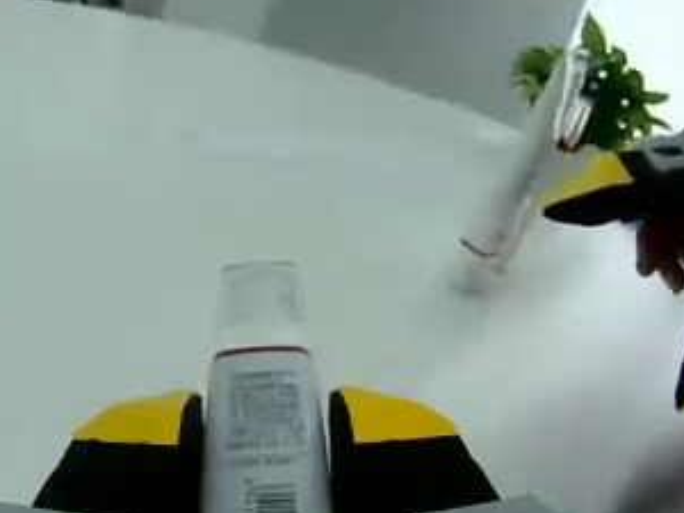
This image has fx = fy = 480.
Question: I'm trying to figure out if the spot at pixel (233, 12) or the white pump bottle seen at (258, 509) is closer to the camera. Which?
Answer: the white pump bottle seen at (258, 509)

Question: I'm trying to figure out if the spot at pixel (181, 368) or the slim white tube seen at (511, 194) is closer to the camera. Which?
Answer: the spot at pixel (181, 368)

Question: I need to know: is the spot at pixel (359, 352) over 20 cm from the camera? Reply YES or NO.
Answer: YES

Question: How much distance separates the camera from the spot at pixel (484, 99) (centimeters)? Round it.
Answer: 260 cm

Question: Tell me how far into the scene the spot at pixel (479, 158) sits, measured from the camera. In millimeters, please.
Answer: 921 mm

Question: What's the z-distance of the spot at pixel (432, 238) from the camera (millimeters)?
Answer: 444 mm

